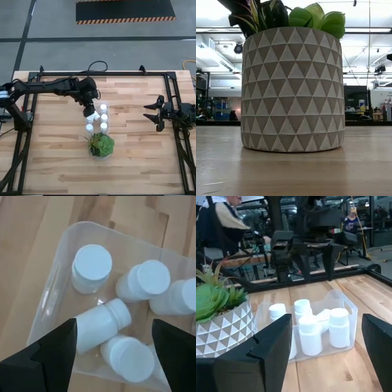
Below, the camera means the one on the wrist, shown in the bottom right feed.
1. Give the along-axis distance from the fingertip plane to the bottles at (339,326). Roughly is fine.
0.18m
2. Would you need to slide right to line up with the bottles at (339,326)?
Yes
